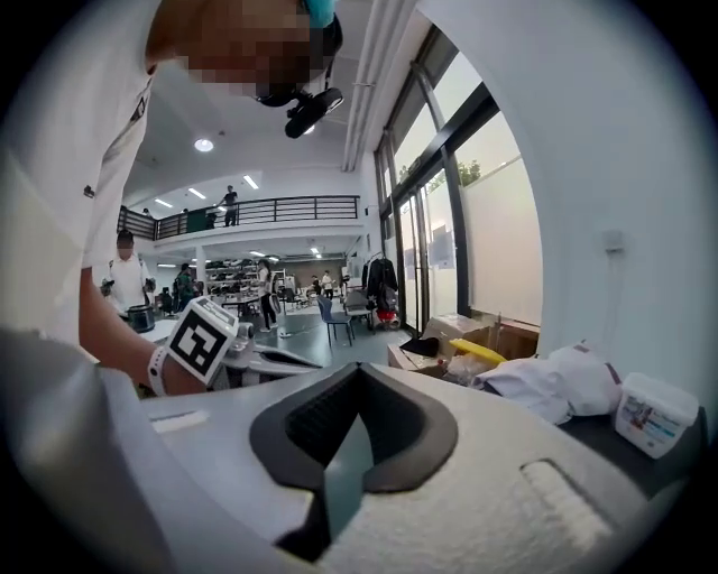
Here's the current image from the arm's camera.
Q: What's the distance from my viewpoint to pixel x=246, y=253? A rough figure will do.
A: ~503 cm
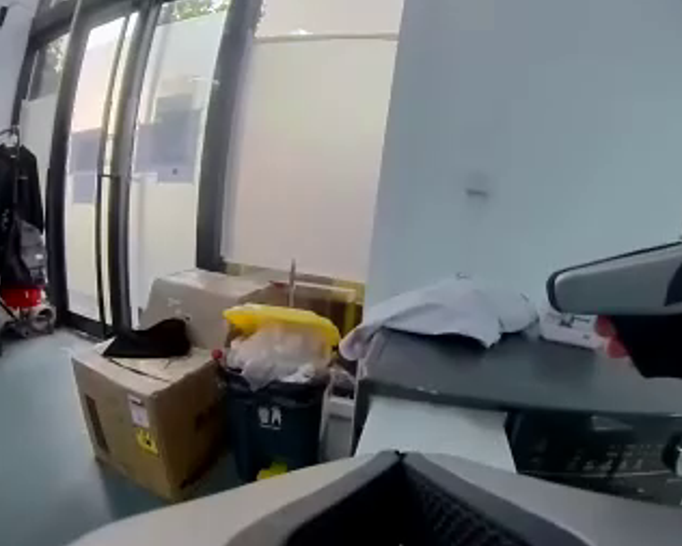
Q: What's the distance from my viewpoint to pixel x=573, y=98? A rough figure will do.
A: ~95 cm
